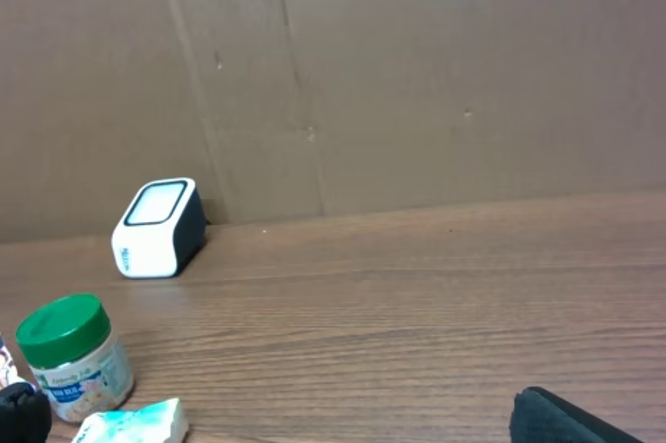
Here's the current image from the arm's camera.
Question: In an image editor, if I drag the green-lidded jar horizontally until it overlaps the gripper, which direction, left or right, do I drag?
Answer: right

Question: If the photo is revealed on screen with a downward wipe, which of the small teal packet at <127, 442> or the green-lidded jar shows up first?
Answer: the green-lidded jar

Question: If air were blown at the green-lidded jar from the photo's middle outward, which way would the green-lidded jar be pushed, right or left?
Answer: left

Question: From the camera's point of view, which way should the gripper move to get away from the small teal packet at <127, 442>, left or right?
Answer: right

